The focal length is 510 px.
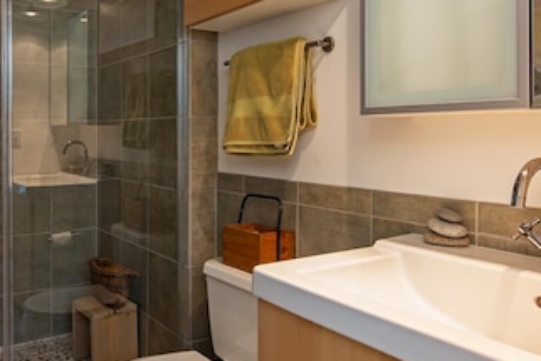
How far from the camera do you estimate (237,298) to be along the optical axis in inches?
71.5

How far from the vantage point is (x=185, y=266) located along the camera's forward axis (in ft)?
7.08

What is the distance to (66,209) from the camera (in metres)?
2.07

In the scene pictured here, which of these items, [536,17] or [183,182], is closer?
[536,17]

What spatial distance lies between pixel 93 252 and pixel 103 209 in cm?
20

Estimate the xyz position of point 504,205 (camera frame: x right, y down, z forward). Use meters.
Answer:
(0.53, 0.05, 1.28)

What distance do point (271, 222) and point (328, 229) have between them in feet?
0.96

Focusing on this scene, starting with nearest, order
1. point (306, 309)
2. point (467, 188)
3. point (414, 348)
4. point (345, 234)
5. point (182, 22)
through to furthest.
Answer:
1. point (414, 348)
2. point (306, 309)
3. point (467, 188)
4. point (345, 234)
5. point (182, 22)

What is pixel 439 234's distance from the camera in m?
1.34

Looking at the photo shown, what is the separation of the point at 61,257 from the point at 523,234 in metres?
1.68

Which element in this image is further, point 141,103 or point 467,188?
point 141,103

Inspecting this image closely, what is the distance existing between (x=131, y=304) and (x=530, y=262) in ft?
5.38

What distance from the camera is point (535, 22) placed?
1.10 m

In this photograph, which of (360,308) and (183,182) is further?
(183,182)

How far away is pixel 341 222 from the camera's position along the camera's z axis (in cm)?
167

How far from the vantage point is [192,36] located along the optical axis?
6.88ft

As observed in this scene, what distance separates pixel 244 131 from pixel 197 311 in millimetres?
825

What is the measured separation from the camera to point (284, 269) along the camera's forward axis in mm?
1133

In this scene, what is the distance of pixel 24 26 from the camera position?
1832mm

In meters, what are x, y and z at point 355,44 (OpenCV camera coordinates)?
(0.25, -0.42, 1.58)

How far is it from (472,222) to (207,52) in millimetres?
1283

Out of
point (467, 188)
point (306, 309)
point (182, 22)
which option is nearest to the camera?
point (306, 309)

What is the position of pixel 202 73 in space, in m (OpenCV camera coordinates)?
(-0.30, -0.47, 2.14)
